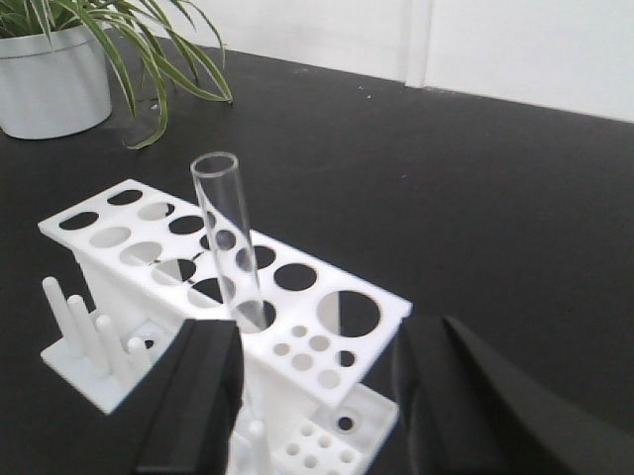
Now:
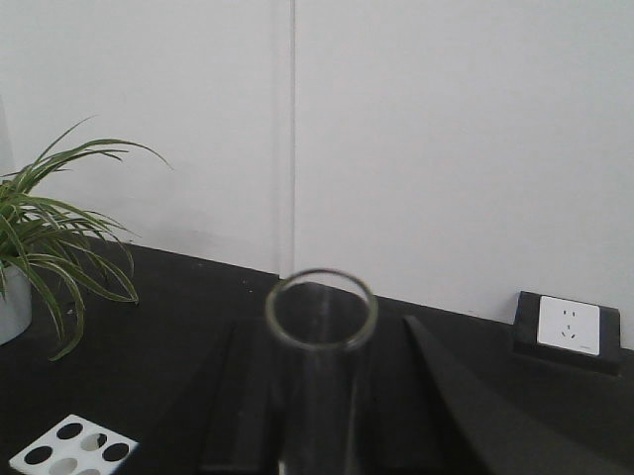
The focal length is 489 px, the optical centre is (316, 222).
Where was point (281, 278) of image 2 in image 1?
[408, 86]
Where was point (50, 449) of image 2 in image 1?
[95, 215]
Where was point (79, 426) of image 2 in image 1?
[138, 192]
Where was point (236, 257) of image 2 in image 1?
[350, 61]
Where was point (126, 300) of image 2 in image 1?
[218, 99]
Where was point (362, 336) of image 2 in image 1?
on the gripper
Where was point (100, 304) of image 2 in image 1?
[188, 101]
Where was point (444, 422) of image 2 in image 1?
on the gripper
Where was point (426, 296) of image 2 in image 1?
[621, 107]
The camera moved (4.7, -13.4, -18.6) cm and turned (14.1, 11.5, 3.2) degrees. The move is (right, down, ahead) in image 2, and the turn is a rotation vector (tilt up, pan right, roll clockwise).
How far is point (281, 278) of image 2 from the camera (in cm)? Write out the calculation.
Same point in image 1: (408, 86)
Lens distortion: small
With the camera's turn undone = (408, 86) rotated by (-14.1, -11.5, -3.2) degrees = (303, 209)
Disparity in y = 209 - 278 = -69 px
Pixels from centre = 209 - 222 = -13 px
Depth = (focal length · move down - pixels from centre · move ahead) / disparity = (489 · (-13.4) - (-13) · (-18.6)) / (-69) = (-6552.6 - 241.8) / (-69) = -6794.4 / (-69) = 98.5 cm
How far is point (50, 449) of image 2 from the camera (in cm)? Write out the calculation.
Same point in image 1: (95, 215)
Lens distortion: small
With the camera's turn undone = (95, 215) rotated by (-14.1, -11.5, -3.2) degrees = (-44, 362)
Disparity in x = -44 - 50 = -94 px
Pixels from centre = -44 - 316 = -360 px
Depth = (focal length · move right - pixels from centre · move ahead) / disparity = (489 · 4.7 - (-360) · (-18.6)) / (-94) = (2298.3 - 6696) / (-94) = -4397.7 / (-94) = 46.8 cm
